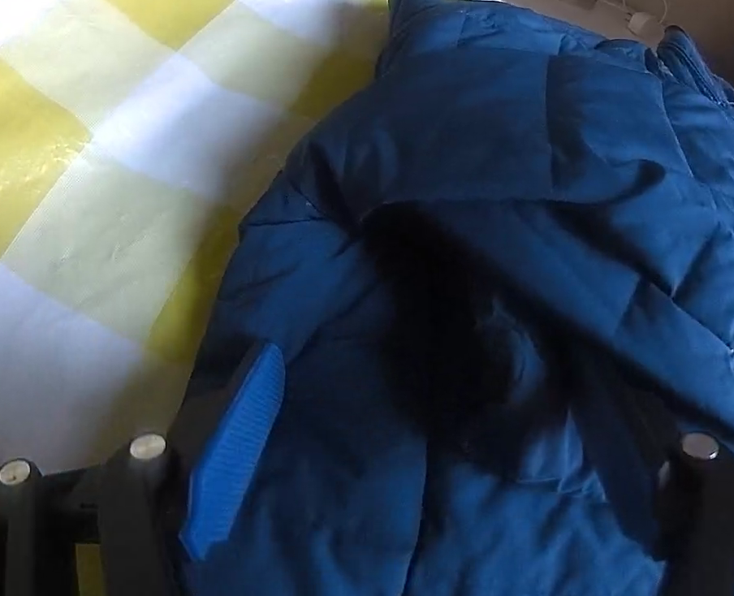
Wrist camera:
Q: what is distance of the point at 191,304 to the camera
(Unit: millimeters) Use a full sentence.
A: The camera is separated from the point at 191,304 by 144 mm.
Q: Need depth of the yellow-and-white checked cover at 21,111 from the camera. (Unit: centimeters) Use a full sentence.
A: The yellow-and-white checked cover at 21,111 lies at roughly 13.6 cm from the camera.
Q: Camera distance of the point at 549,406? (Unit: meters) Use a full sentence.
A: The camera is separated from the point at 549,406 by 0.113 m.
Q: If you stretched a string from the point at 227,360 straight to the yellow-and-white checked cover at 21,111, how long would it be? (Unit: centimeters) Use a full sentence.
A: The Euclidean distance from the point at 227,360 to the yellow-and-white checked cover at 21,111 measures 11.6 cm.
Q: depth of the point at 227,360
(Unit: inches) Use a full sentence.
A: The camera is separated from the point at 227,360 by 4.9 in.
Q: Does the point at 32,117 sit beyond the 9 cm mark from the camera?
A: yes
